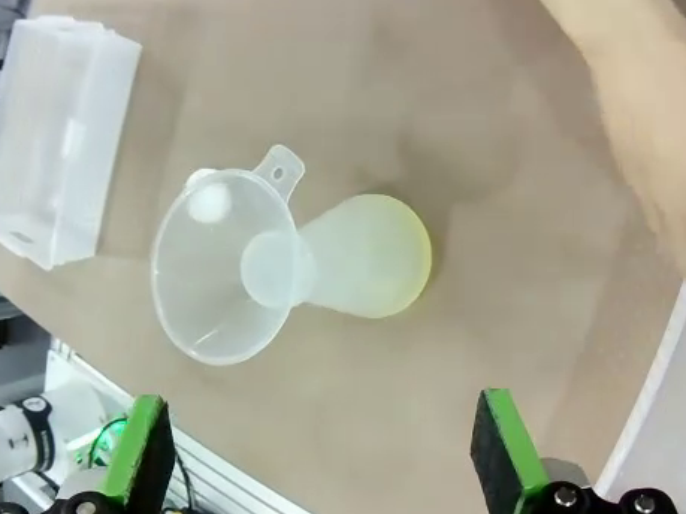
Estimate depth: the flask at (369, 256).

It's 38.2 centimetres away.

Estimate depth: the surface at (613, 351).

It's 38.3 centimetres away.

Estimate depth: the surface at (114, 26).

It's 59.8 centimetres away.

Estimate depth: the surface at (498, 180).

It's 41.8 centimetres away.

Estimate depth: the surface at (166, 224).

It's 29.0 centimetres away.

Estimate depth: the surface at (296, 197).

It's 49.7 centimetres away.

